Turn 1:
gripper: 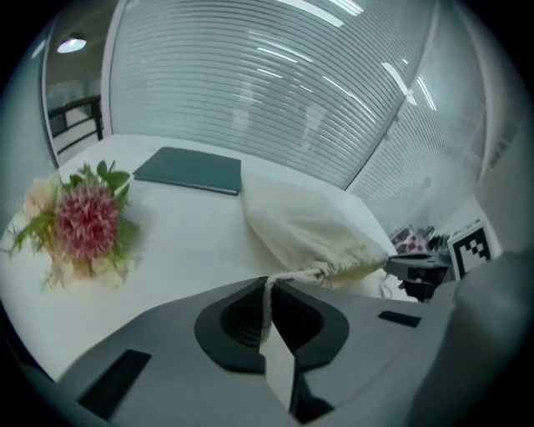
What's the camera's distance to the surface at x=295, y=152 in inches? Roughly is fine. 17
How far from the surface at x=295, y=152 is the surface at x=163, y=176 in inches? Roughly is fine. 16
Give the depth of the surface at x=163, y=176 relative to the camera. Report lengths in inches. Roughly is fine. 7
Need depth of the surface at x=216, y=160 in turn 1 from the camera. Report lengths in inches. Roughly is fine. 11
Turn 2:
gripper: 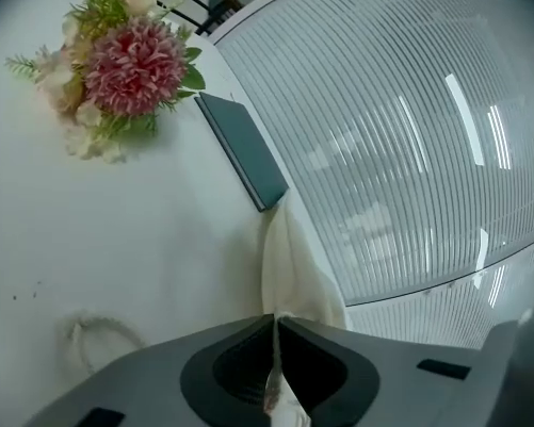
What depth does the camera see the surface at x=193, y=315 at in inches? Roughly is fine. 4
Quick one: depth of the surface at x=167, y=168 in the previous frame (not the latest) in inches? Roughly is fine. 8
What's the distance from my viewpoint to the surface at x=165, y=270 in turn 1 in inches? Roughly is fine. 4
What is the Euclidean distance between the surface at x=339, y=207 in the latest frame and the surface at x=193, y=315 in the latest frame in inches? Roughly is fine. 18
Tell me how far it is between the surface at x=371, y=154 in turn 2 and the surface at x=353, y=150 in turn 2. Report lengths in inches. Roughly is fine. 2
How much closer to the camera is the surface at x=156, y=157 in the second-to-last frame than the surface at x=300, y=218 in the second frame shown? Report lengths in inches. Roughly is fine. 7
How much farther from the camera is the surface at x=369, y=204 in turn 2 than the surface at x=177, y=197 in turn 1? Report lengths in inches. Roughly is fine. 9
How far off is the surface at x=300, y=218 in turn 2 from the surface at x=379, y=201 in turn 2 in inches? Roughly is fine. 9
